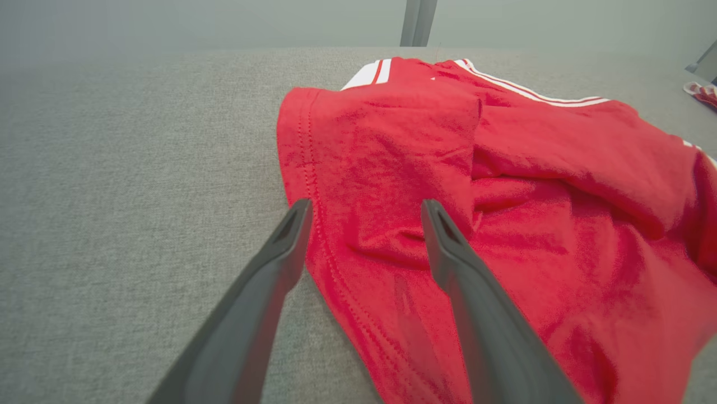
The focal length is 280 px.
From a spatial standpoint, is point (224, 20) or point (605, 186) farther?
point (224, 20)

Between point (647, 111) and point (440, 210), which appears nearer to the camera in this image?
point (440, 210)

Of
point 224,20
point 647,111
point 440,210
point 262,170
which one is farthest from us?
point 224,20

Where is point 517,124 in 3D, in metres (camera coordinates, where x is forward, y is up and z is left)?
(0.163, 0.041, -0.096)

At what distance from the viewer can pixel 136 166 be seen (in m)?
0.178

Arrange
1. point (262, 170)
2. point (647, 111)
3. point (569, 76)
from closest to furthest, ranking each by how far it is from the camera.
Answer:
point (262, 170), point (647, 111), point (569, 76)

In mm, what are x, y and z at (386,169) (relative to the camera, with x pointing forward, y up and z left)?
(138, 12, -15)

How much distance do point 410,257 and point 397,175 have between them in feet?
0.136

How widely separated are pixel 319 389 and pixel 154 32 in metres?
0.691

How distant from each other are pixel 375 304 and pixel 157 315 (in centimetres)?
10.1

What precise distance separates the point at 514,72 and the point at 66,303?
413 millimetres

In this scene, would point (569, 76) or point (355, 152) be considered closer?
point (355, 152)

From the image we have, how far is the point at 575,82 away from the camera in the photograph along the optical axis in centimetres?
30.0

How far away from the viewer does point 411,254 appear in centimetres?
13.6

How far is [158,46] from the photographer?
0.543m

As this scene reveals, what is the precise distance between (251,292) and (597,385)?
5.84 inches

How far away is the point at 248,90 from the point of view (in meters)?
0.242

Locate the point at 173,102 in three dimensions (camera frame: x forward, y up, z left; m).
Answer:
(0.226, 0.076, 0.153)

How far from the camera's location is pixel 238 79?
25.6 cm

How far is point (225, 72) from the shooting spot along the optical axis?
0.265 metres

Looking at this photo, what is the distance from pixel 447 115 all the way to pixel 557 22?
79.0 cm

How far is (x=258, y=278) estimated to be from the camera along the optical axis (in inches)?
2.83

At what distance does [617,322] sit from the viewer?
12.5 cm
